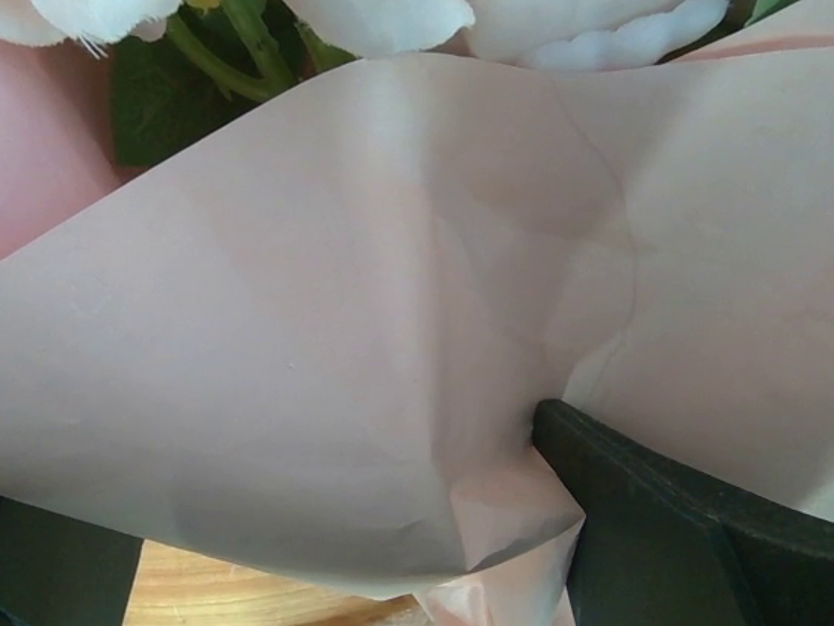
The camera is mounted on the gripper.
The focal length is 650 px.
TCP lateral offset to the wrapping paper at (228, 351):
left: 0.016 m
